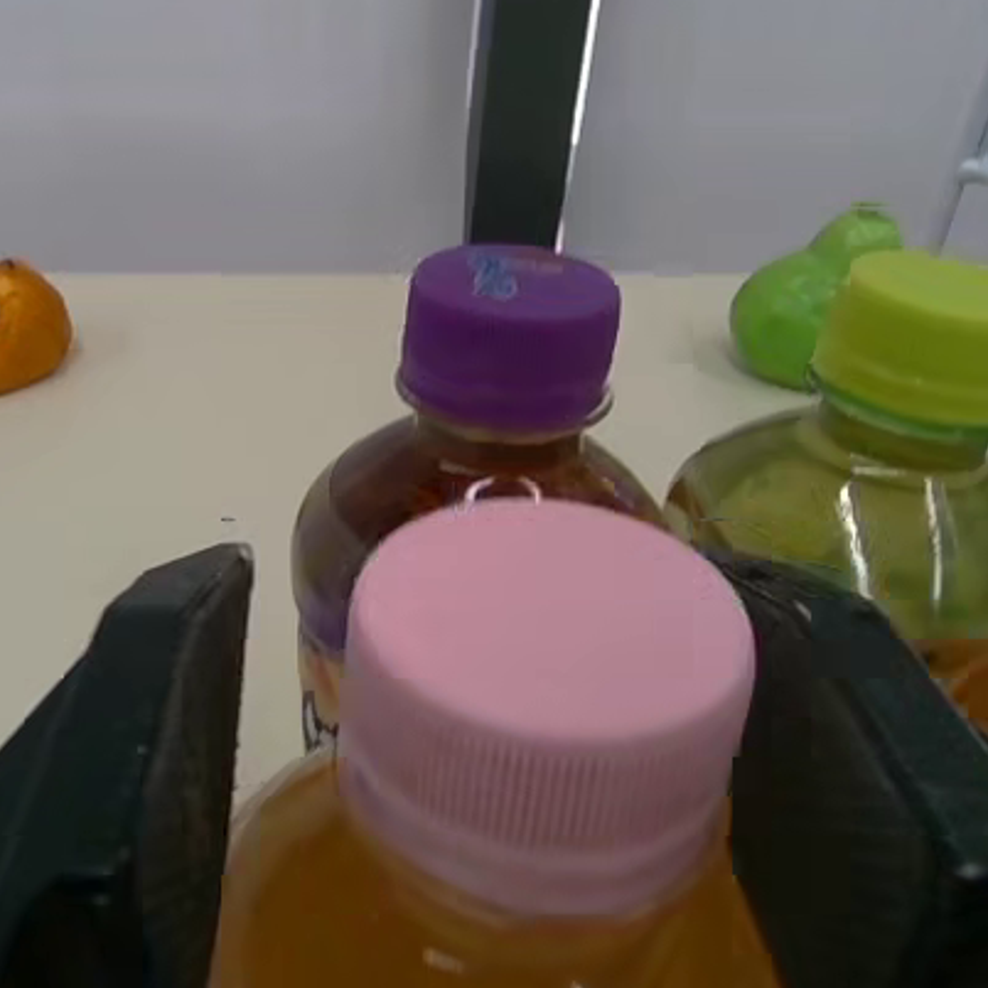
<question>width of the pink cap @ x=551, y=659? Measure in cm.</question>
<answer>2.7 centimetres</answer>
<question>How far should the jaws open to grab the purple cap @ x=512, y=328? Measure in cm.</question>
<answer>2.6 centimetres</answer>
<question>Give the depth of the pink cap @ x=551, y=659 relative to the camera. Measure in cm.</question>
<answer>6.5 centimetres</answer>
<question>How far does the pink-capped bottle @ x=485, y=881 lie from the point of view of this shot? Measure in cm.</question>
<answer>6.5 centimetres</answer>
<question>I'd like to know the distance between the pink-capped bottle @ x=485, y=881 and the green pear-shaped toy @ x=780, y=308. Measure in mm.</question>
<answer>446 millimetres</answer>
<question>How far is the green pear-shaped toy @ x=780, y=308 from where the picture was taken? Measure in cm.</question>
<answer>45.8 centimetres</answer>
